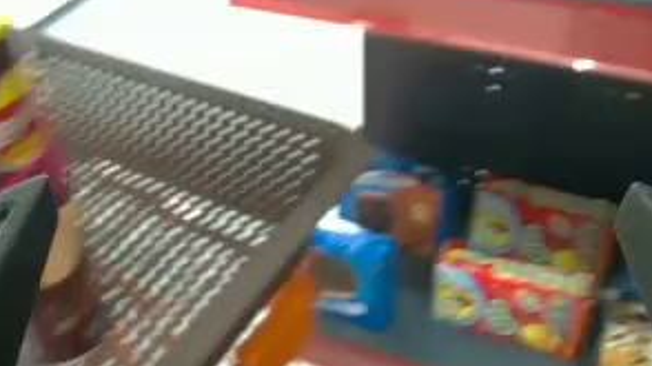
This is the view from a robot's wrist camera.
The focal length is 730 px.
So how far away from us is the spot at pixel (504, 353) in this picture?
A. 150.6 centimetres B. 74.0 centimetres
B

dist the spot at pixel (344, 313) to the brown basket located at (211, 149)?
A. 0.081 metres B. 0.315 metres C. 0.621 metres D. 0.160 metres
B

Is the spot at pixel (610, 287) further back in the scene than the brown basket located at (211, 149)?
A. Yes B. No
A

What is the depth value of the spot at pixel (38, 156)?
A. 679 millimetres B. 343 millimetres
B

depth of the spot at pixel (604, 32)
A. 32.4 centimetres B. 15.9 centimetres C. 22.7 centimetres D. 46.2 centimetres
D

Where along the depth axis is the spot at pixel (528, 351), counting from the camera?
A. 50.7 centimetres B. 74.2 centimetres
B

